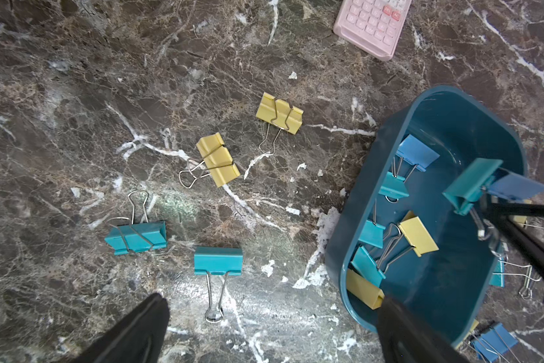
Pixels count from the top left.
<question>If the picture were flipped upside down, would the teal clip @ 216,261 be below the calculator @ 375,6?
[A] no
[B] yes</question>
<answer>[A]</answer>
<question>Once the picture is given a quarter turn to the left, is the teal clip @ 216,261 positioned lower or higher than the calculator @ 375,6?
[A] lower
[B] higher</question>
<answer>[A]</answer>
<question>Which gripper side, right or left, should face the calculator @ 375,6 for a sideways push, as the camera sees it?
[A] left
[B] right</question>
<answer>[B]</answer>
<question>If the photo is trimmed a little at a time from the bottom, which of the calculator @ 375,6 or the teal clip @ 216,261 gets cut off first?
[A] the calculator
[B] the teal clip</question>
<answer>[B]</answer>
